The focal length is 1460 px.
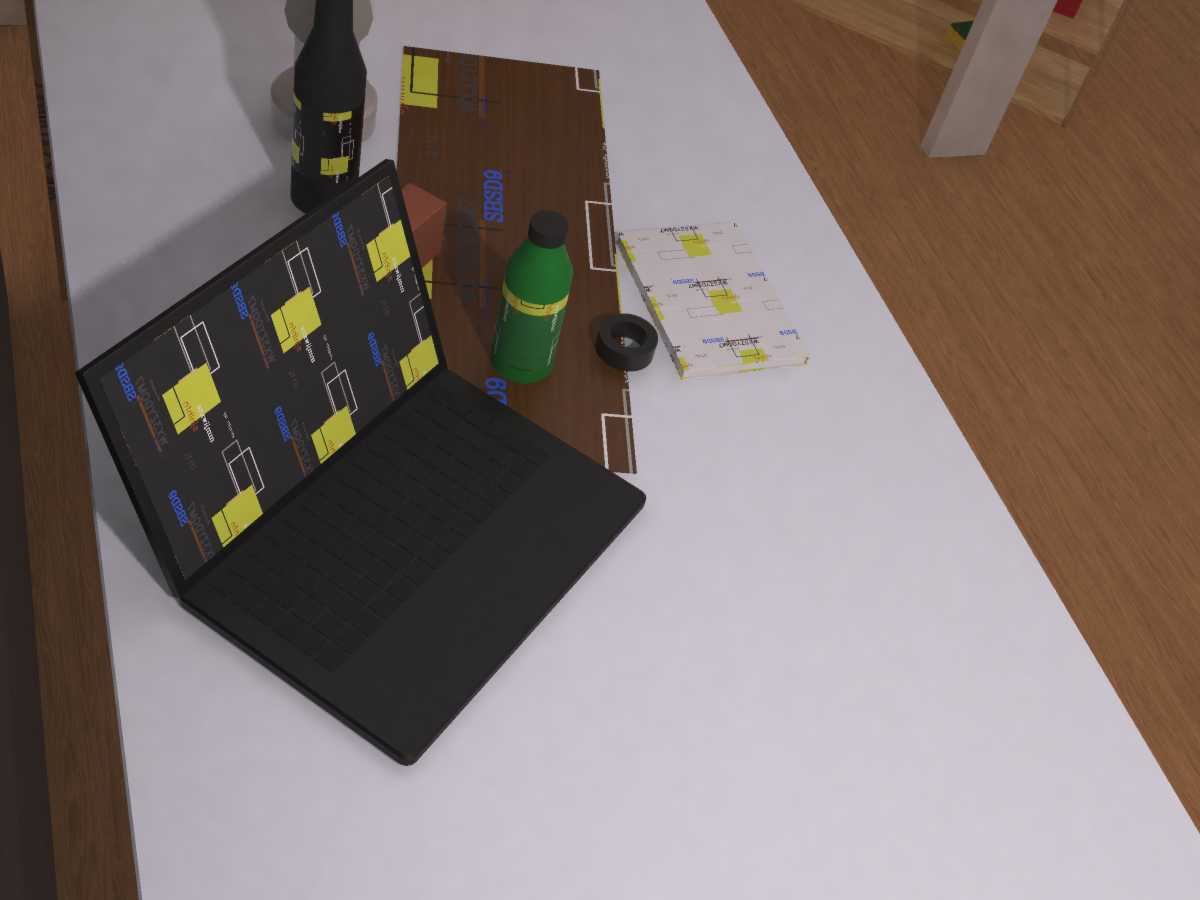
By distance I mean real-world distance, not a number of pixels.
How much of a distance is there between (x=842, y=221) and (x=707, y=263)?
1.265 meters

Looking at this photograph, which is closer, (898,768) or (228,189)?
(898,768)

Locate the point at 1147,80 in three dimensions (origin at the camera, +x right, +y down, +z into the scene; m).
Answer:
(1.147, -0.774, 3.061)

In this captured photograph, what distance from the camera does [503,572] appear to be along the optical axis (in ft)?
3.523

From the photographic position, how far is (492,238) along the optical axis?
1333 millimetres

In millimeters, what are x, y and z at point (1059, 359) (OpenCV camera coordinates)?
(760, -150, 2415)

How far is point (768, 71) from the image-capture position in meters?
2.820

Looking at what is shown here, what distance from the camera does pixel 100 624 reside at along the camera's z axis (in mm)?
1762

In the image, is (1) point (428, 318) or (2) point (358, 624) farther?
(1) point (428, 318)

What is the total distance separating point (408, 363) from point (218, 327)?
0.203 metres

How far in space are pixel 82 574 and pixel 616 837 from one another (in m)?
1.064

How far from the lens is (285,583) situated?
1032 millimetres

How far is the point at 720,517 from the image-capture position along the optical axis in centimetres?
116.6

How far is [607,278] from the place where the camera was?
1.326 meters

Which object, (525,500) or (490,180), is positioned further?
(490,180)

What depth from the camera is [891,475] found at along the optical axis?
4.039 feet

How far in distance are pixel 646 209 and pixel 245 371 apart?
518 mm
